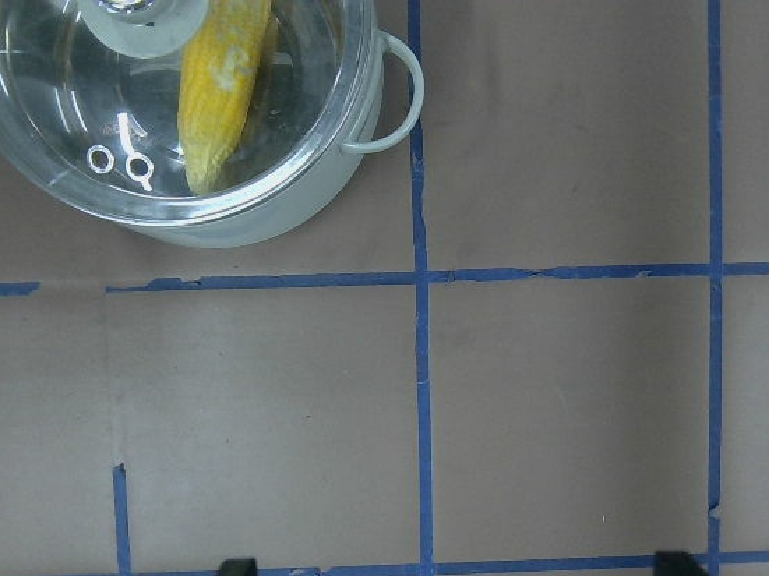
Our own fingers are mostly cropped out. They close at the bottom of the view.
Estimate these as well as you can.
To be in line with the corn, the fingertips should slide 12.8 centimetres to the left.
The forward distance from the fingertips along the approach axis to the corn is 26.9 centimetres.
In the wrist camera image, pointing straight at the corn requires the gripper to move up.
